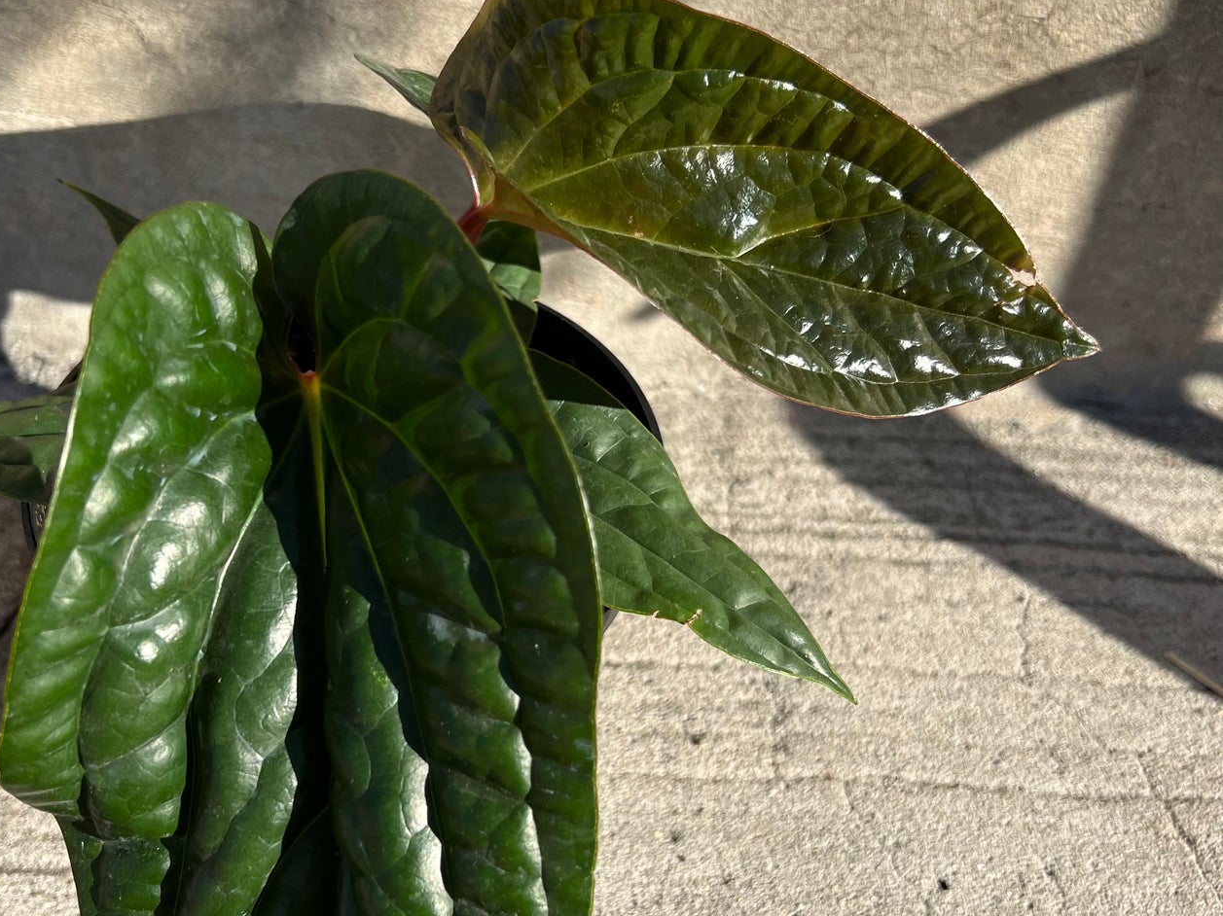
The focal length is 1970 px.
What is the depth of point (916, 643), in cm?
52.3
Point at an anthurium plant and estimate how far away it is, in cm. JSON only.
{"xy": [431, 587], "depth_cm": 32.8}
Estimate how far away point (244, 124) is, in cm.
55.0
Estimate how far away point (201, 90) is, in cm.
54.3
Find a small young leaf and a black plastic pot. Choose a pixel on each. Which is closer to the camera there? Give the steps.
Small young leaf: pixel (671, 538), depth ≈ 39.7 cm
Black plastic pot: pixel (548, 344), depth ≈ 49.5 cm
Depths: 39.7 < 49.5
Closer: small young leaf
